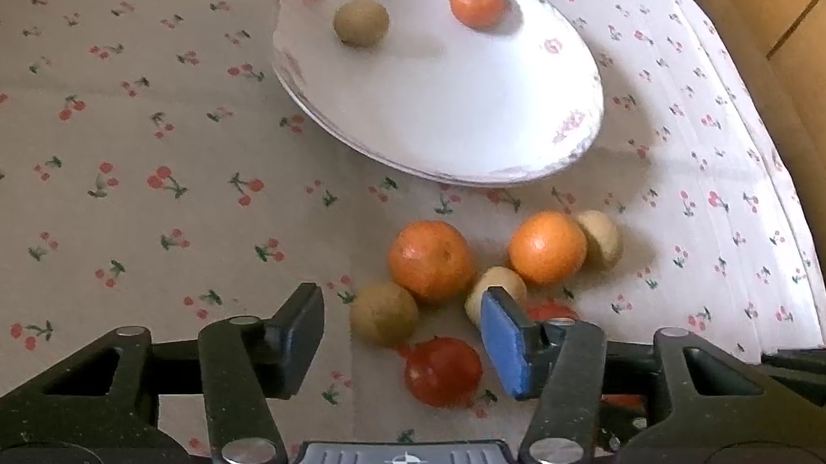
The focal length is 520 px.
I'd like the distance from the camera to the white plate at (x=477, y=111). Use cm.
About 28.1 cm from the camera.
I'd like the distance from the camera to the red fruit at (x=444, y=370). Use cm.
About 18.3 cm from the camera.
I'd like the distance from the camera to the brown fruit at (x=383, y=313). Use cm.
About 19.4 cm from the camera.
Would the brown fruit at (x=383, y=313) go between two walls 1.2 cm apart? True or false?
False.
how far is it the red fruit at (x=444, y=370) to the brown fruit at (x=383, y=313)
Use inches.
It comes to 1.3 in.
